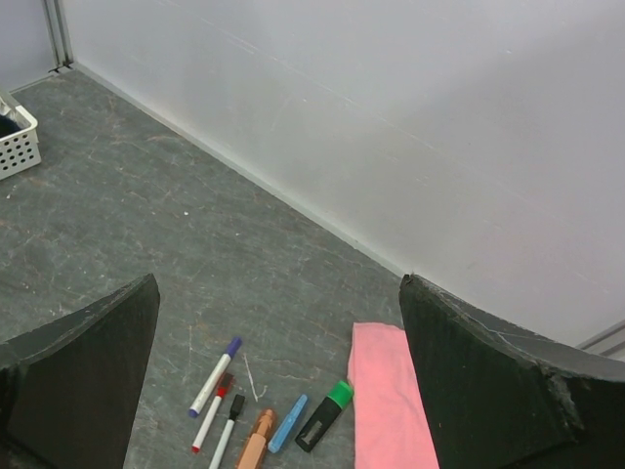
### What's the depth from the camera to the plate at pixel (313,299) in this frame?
I don't see any plate in this image.

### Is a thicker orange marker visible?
Yes.

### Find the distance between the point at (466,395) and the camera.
9.9 centimeters.

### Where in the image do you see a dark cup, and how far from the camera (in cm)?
This photo doesn't show any dark cup.

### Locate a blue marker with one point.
(289,422)

